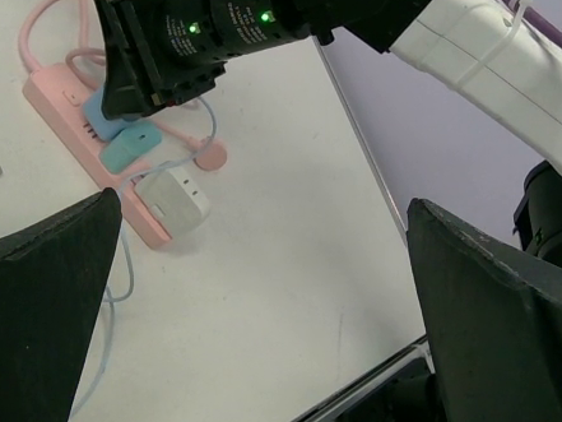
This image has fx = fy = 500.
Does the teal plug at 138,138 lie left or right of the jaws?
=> left
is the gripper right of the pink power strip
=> yes
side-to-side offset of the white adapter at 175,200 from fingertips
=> left by 9.3 centimeters
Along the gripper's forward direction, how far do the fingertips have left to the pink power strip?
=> 25.1 centimeters
